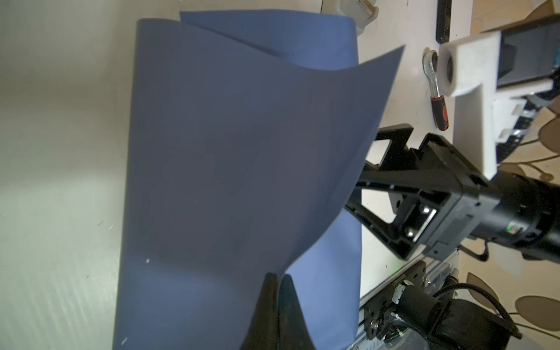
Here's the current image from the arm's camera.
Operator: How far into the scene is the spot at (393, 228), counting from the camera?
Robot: Around 15.3 cm
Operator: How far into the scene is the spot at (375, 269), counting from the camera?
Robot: Around 35.1 cm
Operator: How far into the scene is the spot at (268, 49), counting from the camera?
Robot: Around 14.3 cm
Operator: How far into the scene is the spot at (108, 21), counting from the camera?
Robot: Around 13.8 cm
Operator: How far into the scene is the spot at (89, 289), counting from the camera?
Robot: Around 15.2 cm
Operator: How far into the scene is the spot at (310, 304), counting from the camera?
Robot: Around 16.4 cm
